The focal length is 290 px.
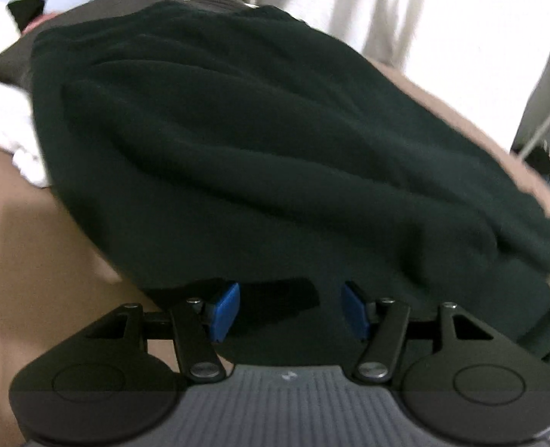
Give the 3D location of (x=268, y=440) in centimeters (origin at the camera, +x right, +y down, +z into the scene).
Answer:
(-0.2, 3.9, 4.1)

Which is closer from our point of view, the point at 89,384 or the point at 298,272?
the point at 89,384

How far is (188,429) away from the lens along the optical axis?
0.042 meters

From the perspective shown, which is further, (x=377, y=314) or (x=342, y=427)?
(x=377, y=314)

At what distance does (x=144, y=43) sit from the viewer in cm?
21.8

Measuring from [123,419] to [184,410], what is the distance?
0.013m

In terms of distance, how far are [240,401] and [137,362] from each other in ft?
0.096

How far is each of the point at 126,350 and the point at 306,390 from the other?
4.8cm

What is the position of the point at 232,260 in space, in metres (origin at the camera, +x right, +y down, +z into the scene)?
(-0.024, 0.021, 0.160)

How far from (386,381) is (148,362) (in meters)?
0.059

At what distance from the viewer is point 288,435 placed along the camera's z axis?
4.2 cm

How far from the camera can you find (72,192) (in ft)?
0.514

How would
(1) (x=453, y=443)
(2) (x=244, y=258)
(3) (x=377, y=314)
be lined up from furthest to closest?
(2) (x=244, y=258)
(3) (x=377, y=314)
(1) (x=453, y=443)

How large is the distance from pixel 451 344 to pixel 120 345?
0.307ft

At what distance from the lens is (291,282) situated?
165 mm

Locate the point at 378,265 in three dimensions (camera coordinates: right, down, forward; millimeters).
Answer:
(68, 27, 179)

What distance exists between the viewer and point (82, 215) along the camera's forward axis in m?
0.155

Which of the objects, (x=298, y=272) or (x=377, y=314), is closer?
(x=377, y=314)

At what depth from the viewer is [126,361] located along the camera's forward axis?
2.37 inches

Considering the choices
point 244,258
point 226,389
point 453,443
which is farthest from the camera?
point 244,258

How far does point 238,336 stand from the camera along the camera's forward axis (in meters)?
0.155

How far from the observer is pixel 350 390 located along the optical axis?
0.175ft

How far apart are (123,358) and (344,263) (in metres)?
0.140
